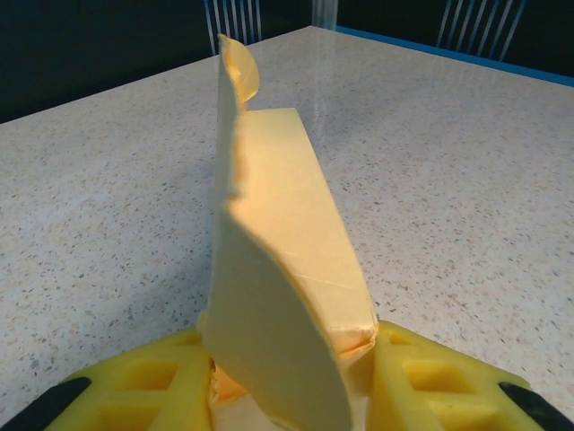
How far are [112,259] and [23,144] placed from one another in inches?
9.23

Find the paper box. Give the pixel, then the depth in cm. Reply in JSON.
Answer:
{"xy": [289, 242], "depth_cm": 9.3}

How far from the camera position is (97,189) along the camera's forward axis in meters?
0.318

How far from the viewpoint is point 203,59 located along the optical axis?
57.5 cm

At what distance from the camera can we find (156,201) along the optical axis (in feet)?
0.997

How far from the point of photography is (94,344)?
207 millimetres

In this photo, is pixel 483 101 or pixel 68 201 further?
pixel 483 101

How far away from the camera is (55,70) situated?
17.98 inches

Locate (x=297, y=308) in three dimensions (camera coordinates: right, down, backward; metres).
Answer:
(0.002, 0.018, -0.068)

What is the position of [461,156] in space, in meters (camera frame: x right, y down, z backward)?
(0.176, -0.059, -0.349)

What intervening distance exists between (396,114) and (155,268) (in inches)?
12.79

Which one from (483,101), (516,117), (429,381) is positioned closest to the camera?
(429,381)

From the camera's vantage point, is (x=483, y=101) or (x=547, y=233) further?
(x=483, y=101)

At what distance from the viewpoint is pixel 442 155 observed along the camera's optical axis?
0.351 meters

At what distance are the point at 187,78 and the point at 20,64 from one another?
20.4 cm

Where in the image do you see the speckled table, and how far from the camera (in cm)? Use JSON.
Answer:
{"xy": [466, 179], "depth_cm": 32.1}

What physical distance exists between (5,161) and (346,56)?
492mm

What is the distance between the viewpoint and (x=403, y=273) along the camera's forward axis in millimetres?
242

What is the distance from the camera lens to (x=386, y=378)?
6.5 centimetres
